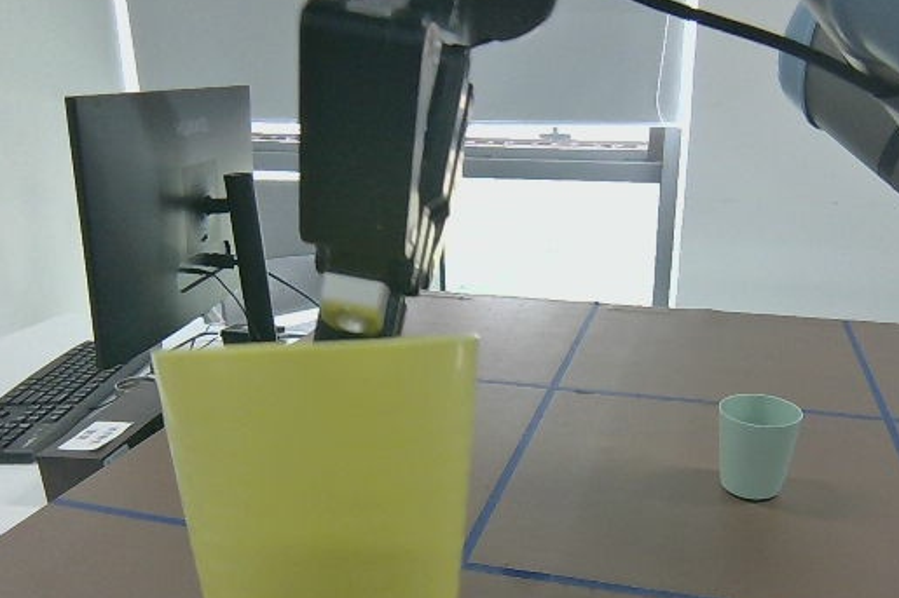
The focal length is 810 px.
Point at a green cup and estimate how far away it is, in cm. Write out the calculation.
Position in the image: (758, 426)
Endpoints: (761, 394), (761, 499)
Span in the image = 499 - 394 = 105 px
Real span ≈ 10.4 cm
Distance from the camera = focal length · real span / span in the image = 810 · 10.4 / 105 = 80.2 cm
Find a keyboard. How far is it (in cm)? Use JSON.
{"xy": [60, 393], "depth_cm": 112.5}
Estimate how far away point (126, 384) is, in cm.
112.3
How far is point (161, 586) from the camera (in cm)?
64.4
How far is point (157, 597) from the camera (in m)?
0.632
